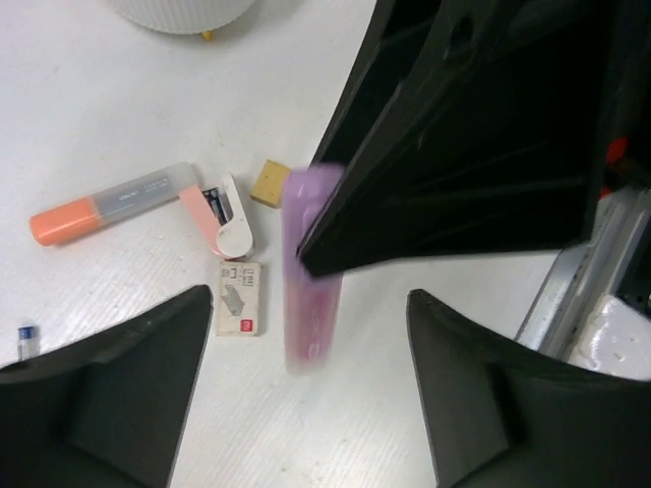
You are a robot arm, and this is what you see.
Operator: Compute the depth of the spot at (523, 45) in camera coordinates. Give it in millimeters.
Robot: Maybe 76 mm.
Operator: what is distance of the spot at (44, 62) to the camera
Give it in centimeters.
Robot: The spot at (44, 62) sits about 31 cm away.
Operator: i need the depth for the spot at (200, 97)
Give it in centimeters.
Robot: 32 cm, roughly.
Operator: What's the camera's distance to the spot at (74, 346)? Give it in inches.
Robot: It's about 3 in away.
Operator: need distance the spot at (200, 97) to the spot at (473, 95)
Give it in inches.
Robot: I'd say 11 in.
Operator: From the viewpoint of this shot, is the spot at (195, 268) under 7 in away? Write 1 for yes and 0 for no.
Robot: 0
